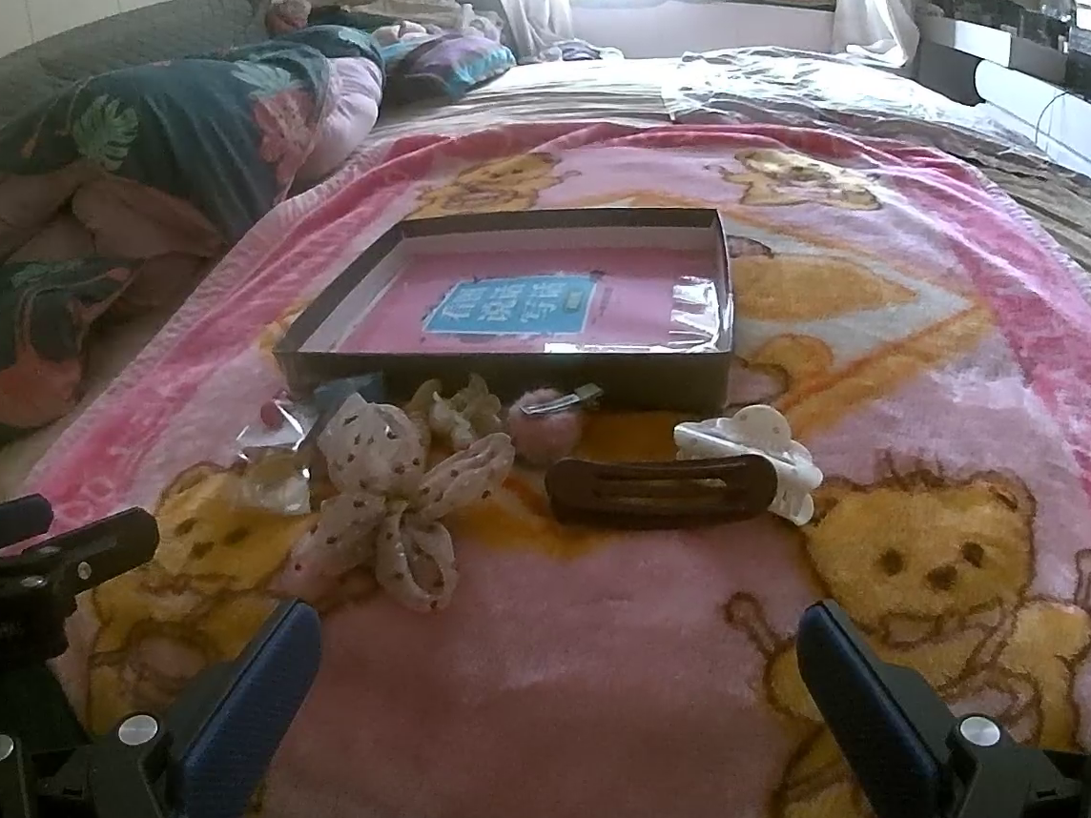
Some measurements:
Question: Please compare the shallow dark box and the folded floral quilt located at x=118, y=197 and say which is nearer to the camera.
Answer: shallow dark box

Question: Tell me the actual length of the brown hair clip located at x=661, y=492. Use inches. No need to be exact. Leave out the unit.
Answer: 4

Question: Of the two, the pink pompom clip located at x=542, y=417 and the pink bear blanket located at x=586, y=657, which is closest to the camera?
Answer: pink bear blanket

Question: I need the actual distance from the folded floral quilt to the spotted fabric bow located at x=400, y=504, not the on-screen one. Use inches. No need to be exact. Leave out the unit.
Answer: 25

